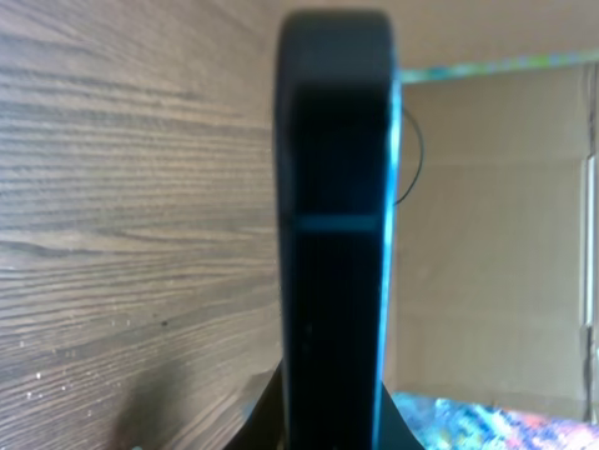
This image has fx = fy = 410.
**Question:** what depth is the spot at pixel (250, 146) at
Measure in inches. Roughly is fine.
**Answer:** The depth is 17 inches.

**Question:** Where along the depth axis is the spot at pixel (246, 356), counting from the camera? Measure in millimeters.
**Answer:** It's 437 millimeters away.

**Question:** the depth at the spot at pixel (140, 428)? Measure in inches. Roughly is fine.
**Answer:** 12 inches.

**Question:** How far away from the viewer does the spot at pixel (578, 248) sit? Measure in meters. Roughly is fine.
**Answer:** The camera is 0.86 meters from the spot at pixel (578, 248).

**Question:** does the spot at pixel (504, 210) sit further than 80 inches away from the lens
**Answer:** no

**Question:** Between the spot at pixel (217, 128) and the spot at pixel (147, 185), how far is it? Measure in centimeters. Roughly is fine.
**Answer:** It's about 10 centimeters.

